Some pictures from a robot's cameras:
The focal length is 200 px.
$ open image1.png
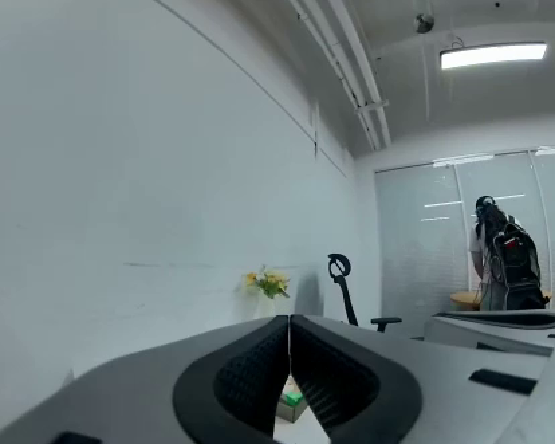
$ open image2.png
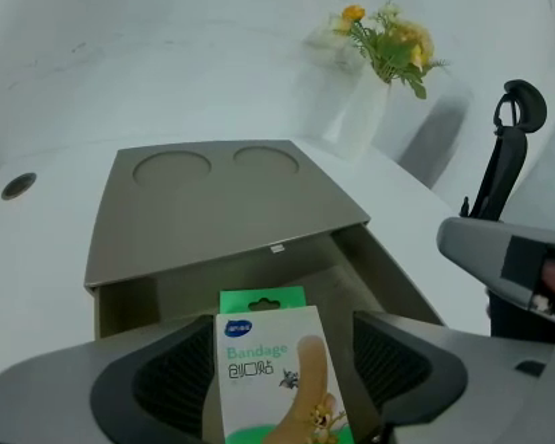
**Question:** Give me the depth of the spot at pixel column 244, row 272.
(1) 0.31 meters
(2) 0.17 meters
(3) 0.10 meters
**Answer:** 2

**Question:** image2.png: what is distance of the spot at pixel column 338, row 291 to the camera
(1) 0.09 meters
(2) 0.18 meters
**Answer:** 2

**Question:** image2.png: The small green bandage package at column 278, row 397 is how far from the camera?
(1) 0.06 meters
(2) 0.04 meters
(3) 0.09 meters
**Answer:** 3

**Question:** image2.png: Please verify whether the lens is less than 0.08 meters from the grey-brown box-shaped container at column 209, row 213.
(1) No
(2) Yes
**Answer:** 1

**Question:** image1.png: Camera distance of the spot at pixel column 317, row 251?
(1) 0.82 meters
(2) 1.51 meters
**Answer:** 2

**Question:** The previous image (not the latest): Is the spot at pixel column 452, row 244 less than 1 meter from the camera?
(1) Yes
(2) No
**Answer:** 2

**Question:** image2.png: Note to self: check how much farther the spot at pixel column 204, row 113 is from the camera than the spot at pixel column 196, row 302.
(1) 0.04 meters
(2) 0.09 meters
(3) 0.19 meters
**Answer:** 3

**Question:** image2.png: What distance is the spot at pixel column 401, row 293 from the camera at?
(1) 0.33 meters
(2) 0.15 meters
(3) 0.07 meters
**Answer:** 2

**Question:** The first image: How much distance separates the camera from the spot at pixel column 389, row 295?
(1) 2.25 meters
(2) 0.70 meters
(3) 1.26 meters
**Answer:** 1

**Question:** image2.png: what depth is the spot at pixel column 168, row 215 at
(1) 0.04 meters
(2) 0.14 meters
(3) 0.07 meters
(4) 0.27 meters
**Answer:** 2

